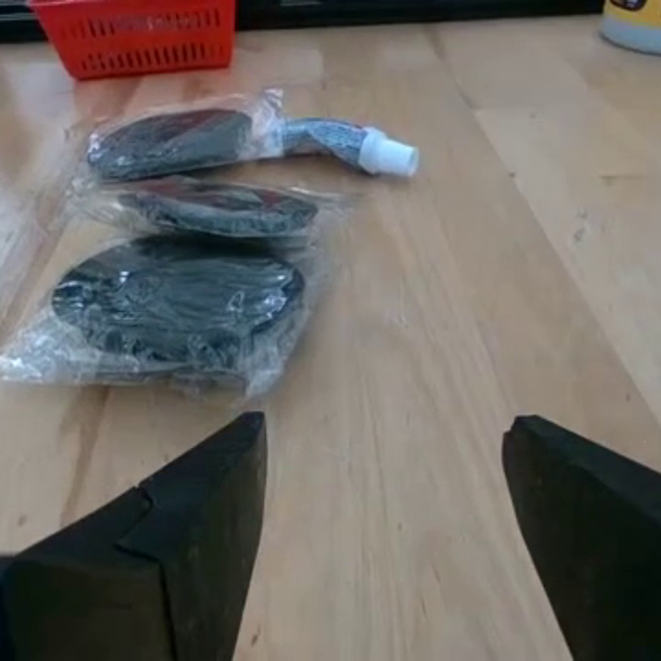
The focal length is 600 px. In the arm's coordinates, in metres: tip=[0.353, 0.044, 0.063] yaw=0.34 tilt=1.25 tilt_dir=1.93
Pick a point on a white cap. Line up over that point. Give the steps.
White cap: pixel (390, 156)
Going straight down, the gripper lands at: (381, 625)
Error right in the picture: about 0.021 m
Error up in the picture: about 0.236 m
Picture right, in the arm's axes = (cos(yaw), sin(yaw)) = (cos(0.34), sin(0.34)) = (0.943, 0.333)
Picture up, in the arm's axes = (-sin(yaw), cos(yaw)) = (-0.333, 0.943)
Move = error right * picture right + error up * picture up = 0.021 * (0.943, 0.333) + 0.236 * (-0.333, 0.943) = (-0.059, 0.230) m
Goal = tip + move = (0.353, 0.044) + (-0.059, 0.230) = (0.294, 0.274) m
Distance to move = sqrt((-0.059)^2 + 0.230^2) = 0.237 m
Lined up to begin with (within 0.02 m)? 0.237 >= 0.02, so no
